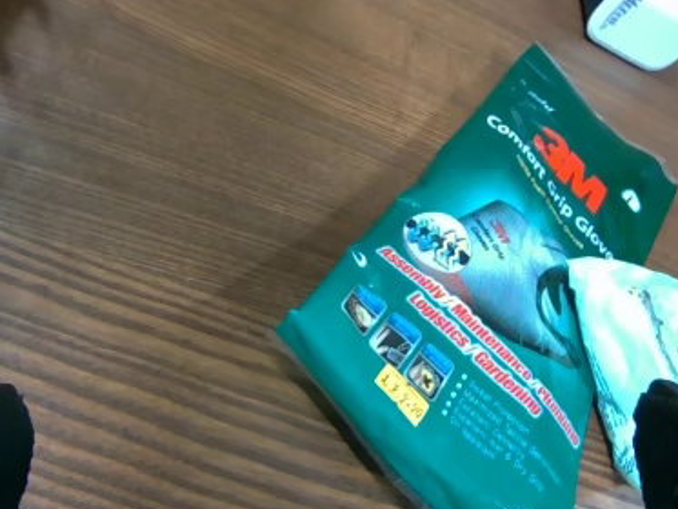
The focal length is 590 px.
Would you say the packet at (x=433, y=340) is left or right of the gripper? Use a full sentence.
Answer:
Relative to my fingers, the packet at (x=433, y=340) is on my right.
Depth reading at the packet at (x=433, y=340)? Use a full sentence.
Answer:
The packet at (x=433, y=340) has a depth from the camera of 23.1 cm.
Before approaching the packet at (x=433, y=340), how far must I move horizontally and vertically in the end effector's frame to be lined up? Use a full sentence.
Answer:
The in-plane displacement from the gripper axis to the packet at (x=433, y=340) amounts to 3.9 cm right and 7.7 cm down.
